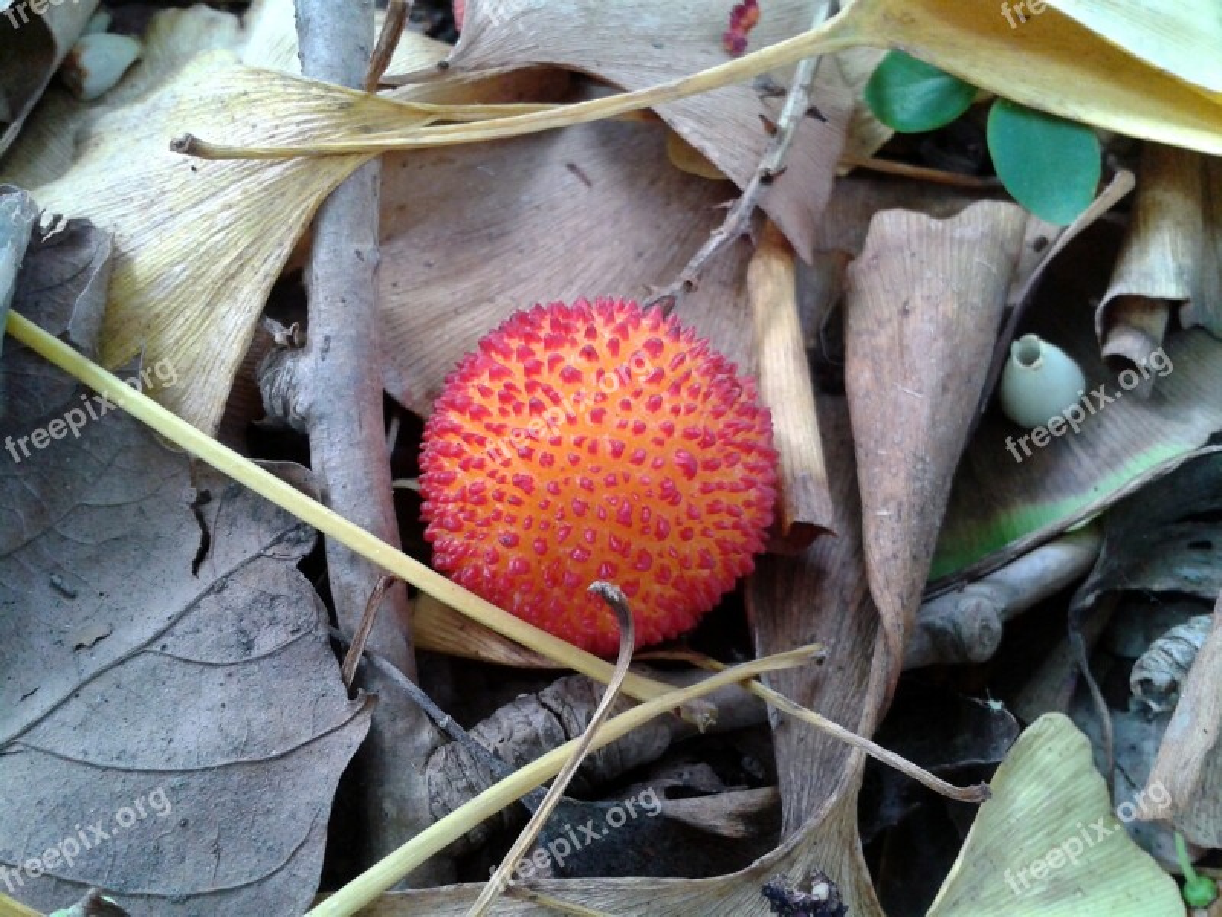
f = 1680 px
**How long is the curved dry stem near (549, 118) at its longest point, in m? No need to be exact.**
roughly 0.04 metres

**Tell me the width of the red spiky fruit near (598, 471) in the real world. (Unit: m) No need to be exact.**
roughly 0.02 metres

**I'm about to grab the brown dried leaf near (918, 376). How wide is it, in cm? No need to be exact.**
roughly 1 centimetre

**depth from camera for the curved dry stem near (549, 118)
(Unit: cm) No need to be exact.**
roughly 11 centimetres

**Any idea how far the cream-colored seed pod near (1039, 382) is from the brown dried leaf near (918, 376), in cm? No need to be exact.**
roughly 1 centimetre

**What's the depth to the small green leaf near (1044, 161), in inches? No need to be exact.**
roughly 4 inches

